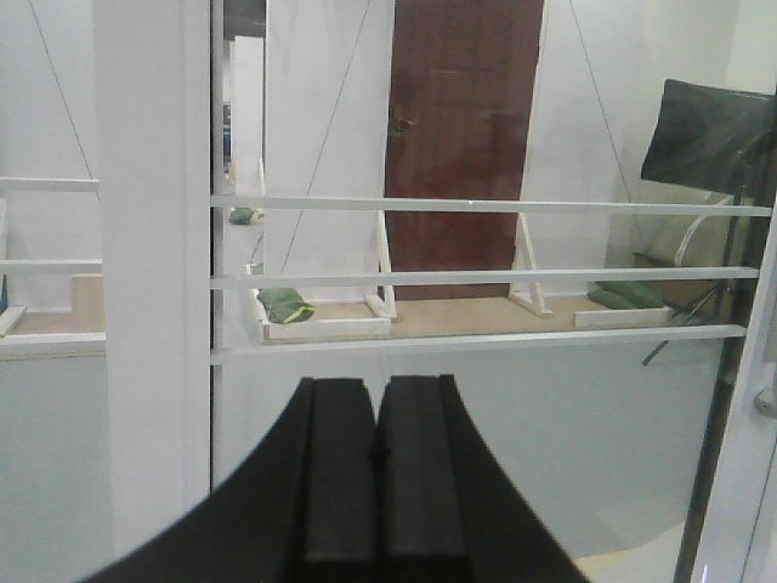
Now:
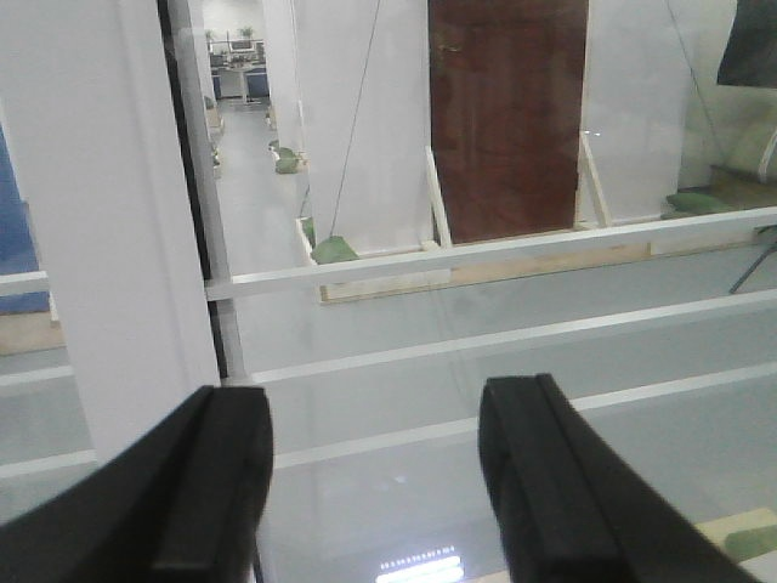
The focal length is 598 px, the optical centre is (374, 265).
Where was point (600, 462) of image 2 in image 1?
on the gripper
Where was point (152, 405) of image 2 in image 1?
[146, 225]
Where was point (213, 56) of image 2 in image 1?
out of view
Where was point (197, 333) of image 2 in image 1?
[191, 170]
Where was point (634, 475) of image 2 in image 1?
on the gripper
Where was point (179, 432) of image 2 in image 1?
on the gripper
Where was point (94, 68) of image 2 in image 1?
out of view
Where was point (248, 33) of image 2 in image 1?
out of view
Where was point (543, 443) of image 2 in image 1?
on the gripper
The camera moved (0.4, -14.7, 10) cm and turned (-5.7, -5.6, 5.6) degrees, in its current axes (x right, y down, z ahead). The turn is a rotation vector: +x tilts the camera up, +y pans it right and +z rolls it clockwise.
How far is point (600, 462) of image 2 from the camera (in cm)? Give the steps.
Same point in image 1: it moves with the camera, so can't triangulate
Estimated depth ~ 8.9 cm
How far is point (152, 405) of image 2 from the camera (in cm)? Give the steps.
Same point in image 1: (146, 225)
Lens distortion: small
Corrected for the turn = (146, 225) rotated by (5.7, 5.6, -5.6) degrees = (203, 186)
Shift in y = 186 - 405 = -219 px
Pixels from centre = 186 - 265 = -79 px
Depth = (focal length * move down - pixels from centre * move ahead) / shift = (598 * (-14.7) - (-79) * 10) / (-219) = (-8790.6 - (-790)) / (-219) = -8000.6 / (-219) = 36.5 cm
